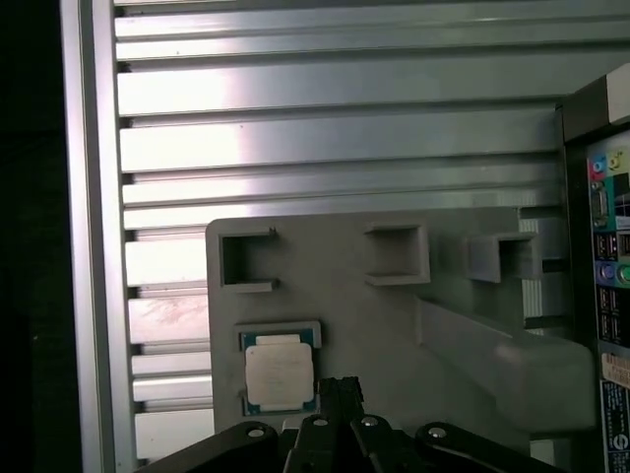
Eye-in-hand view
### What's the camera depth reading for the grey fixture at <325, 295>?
26.7 cm

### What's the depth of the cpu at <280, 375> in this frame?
25.0 cm

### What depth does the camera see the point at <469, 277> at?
26.6 cm

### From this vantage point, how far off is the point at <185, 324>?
27.1 cm

